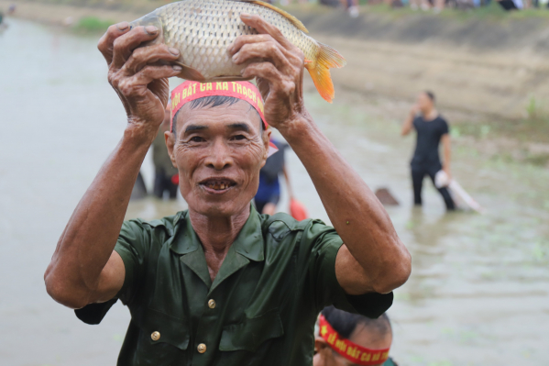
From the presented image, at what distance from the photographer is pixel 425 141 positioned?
9.34 meters

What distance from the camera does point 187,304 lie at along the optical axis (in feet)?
7.27

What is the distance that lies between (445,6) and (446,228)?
1457cm

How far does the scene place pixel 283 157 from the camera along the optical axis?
6.40m

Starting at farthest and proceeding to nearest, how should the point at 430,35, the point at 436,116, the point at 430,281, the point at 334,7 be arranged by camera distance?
the point at 334,7 > the point at 430,35 > the point at 436,116 > the point at 430,281

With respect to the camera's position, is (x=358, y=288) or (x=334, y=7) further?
(x=334, y=7)

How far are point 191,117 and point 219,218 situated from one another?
37 cm

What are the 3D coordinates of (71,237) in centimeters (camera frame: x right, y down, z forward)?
(-62, 17, 198)

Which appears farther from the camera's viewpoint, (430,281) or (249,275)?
(430,281)

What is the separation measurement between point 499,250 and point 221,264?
6449 millimetres

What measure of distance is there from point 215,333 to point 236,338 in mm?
70

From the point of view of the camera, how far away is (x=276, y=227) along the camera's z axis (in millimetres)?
2403

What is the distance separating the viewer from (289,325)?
2249mm

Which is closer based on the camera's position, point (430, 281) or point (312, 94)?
point (430, 281)

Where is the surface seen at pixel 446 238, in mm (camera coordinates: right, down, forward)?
(2286, 729, 8511)

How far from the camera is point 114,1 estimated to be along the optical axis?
45.9 meters

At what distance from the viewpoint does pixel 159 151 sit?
315 inches

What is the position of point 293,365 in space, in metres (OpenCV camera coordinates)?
(0.07, 0.64, 2.27)

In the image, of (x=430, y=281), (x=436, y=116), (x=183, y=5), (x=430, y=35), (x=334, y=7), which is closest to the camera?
(x=183, y=5)

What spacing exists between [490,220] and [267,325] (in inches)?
302

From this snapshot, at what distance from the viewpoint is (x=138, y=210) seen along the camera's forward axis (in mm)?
9019

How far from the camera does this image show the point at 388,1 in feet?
81.2

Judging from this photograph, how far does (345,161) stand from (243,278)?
1.83 ft
